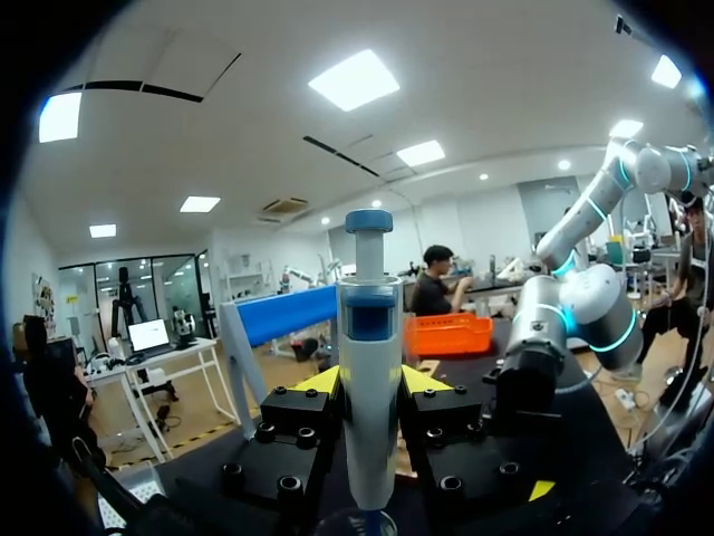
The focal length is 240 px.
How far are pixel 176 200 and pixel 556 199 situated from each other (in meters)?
7.427

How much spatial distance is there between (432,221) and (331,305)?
526.5 cm

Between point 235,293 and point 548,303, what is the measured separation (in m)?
5.033

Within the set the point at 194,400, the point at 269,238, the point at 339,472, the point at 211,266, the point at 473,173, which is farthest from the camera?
the point at 269,238

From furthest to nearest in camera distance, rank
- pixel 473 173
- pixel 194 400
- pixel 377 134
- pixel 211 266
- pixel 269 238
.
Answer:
pixel 269 238, pixel 211 266, pixel 473 173, pixel 377 134, pixel 194 400

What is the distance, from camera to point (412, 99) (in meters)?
1.851

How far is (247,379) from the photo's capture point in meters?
0.280

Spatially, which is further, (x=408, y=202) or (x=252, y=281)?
(x=408, y=202)

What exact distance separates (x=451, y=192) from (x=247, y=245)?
471.9cm

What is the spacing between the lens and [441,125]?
2.351 meters

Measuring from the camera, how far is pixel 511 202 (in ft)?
14.830

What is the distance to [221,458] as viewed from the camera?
0.892 ft

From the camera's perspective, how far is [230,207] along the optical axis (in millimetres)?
3540

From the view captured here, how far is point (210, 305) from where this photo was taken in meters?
4.958

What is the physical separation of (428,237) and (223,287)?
467.4 centimetres

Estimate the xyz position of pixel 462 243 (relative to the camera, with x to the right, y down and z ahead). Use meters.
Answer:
(2.138, -0.808, 5.073)

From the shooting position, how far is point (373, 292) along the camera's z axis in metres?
0.084

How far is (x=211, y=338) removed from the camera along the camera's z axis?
485.4cm

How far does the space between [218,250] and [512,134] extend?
222.21 inches

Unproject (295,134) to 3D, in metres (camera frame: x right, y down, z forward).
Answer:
(-0.800, -1.580, 2.148)

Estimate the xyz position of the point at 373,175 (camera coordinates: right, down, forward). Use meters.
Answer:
(0.078, -1.730, 3.701)

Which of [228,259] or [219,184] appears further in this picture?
[228,259]

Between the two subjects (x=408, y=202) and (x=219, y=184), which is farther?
(x=408, y=202)
